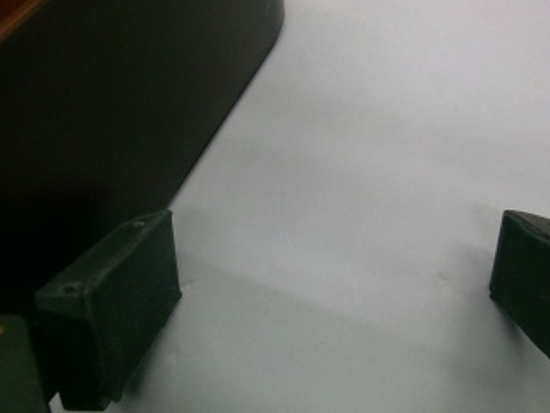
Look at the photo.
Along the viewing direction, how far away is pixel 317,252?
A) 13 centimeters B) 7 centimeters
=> A) 13 centimeters
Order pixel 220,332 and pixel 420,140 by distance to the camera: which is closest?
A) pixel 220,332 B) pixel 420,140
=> A) pixel 220,332
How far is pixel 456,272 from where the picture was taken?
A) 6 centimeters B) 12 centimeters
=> B) 12 centimeters
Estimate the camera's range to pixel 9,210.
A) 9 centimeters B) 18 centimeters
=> A) 9 centimeters
